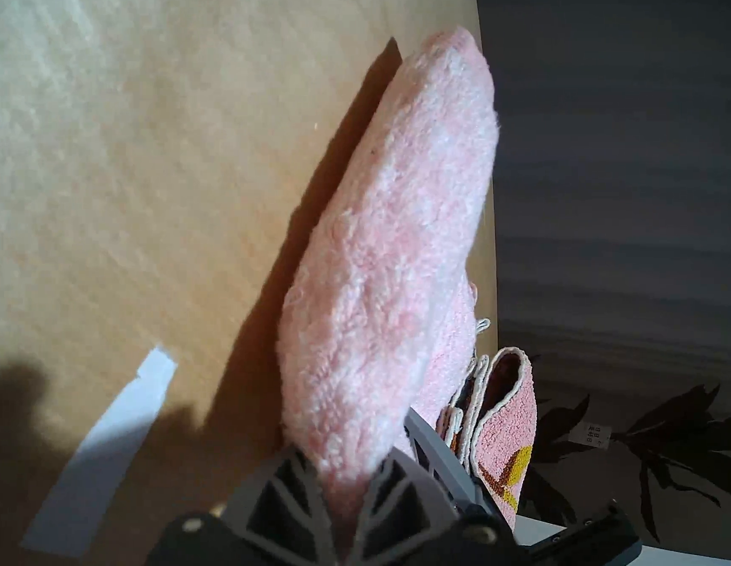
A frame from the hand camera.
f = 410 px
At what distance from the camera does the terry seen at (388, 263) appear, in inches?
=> 4.3 inches
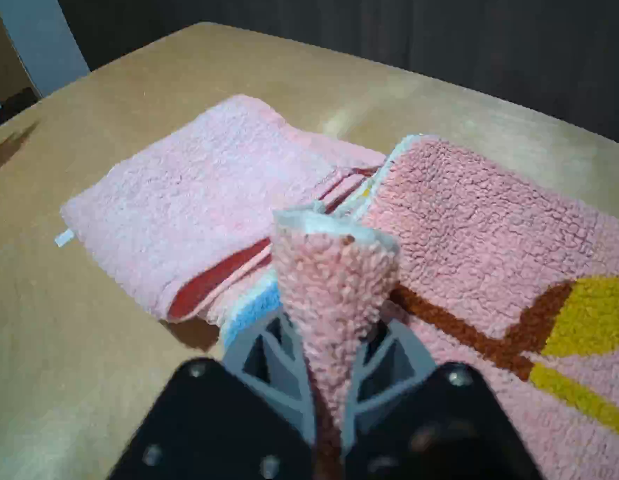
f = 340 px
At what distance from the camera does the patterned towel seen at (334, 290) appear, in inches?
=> 3.6 inches
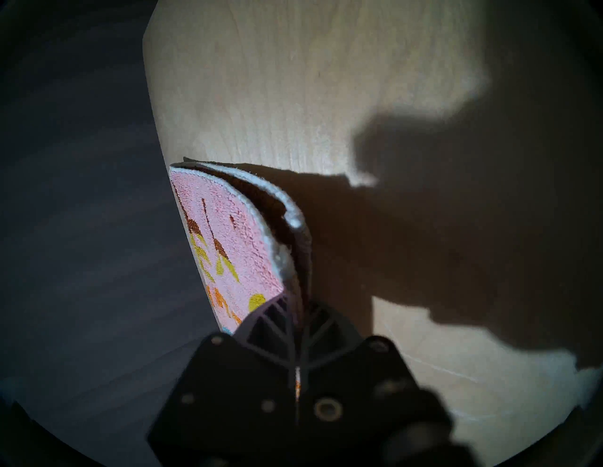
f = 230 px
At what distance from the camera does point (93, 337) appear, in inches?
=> 31.0 inches
